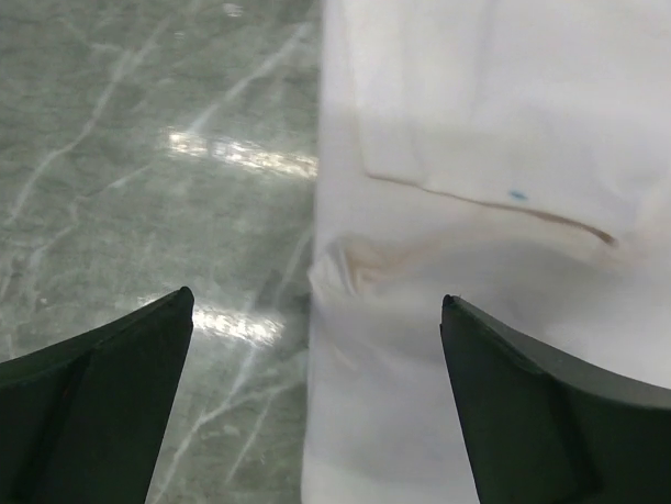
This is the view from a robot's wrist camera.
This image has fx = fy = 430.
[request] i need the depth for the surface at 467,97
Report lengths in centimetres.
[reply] 21.0
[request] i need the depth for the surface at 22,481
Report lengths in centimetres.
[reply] 7.1
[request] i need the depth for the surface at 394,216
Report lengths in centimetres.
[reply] 21.7
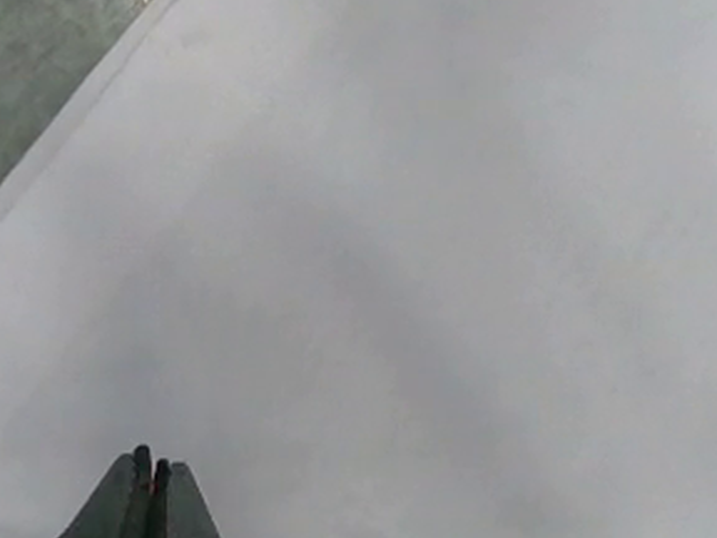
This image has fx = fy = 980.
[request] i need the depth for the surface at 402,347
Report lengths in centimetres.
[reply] 20.5
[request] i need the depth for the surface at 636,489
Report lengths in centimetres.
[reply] 22.6
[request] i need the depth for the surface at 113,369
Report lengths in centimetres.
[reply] 18.9
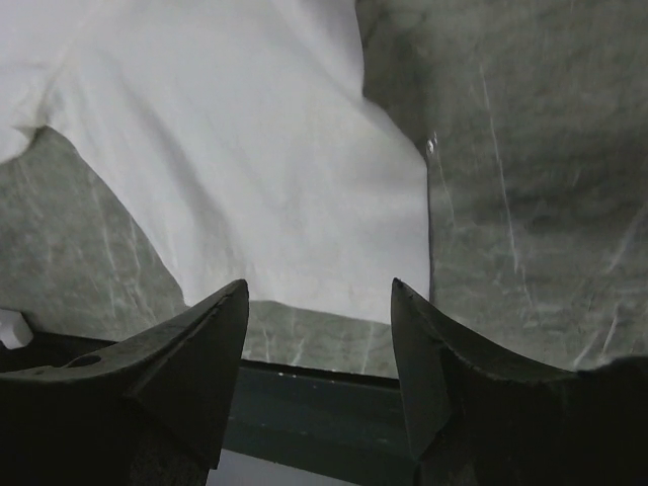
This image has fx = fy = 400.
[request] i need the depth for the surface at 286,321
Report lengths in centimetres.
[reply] 26.0
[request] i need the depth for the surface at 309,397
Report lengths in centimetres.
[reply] 28.7
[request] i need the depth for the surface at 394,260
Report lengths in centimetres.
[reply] 20.0
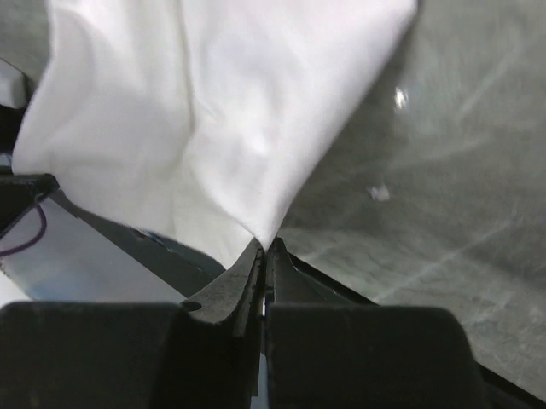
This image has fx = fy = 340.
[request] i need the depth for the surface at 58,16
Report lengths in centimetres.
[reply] 22.3
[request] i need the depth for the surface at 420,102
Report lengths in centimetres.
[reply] 14.7
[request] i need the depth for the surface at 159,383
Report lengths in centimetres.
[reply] 3.1
